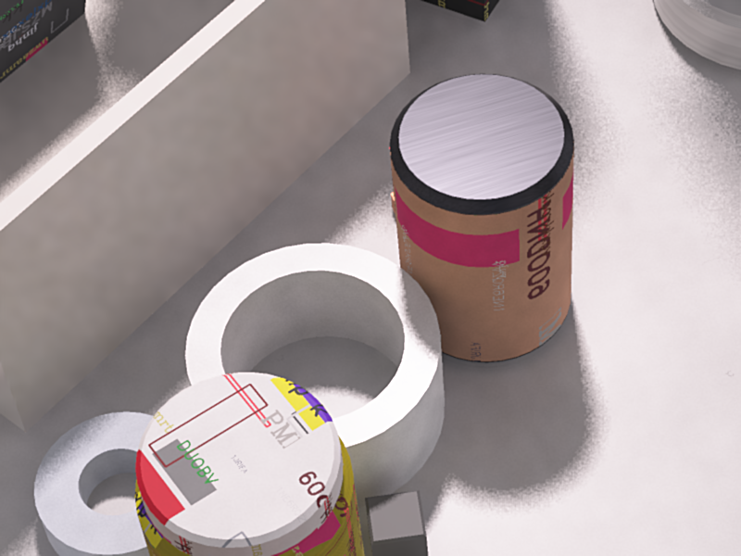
please estimate depth for the cube at (396, 524)
(a) 60.4 in
(b) 17.4 in
(c) 9.3 in
(d) 32.4 in
=> (d)
Give me the depth of the can at (486, 211).
(a) 61.7 in
(b) 31.8 in
(c) 119.5 in
(d) 231.7 in
=> (b)
Farther one, point (424, 75) or point (129, 123)?
(a) point (129, 123)
(b) point (424, 75)
=> (b)
Work out whether point (153, 23) or point (376, 542) is the more distant one.
(a) point (376, 542)
(b) point (153, 23)
=> (b)
distance the can at (486, 211) and point (364, 394)
(a) 1.3 in
(b) 4.7 in
(c) 2.5 in
(d) 8.9 in
=> (b)
Work out how far point (25, 374) is from the camera's viewpoint.
(a) 49.0 in
(b) 34.1 in
=> (b)
Estimate the distance that separates the cube at (396, 524) and point (376, 542). Measure in inches.
=> 0.4 in
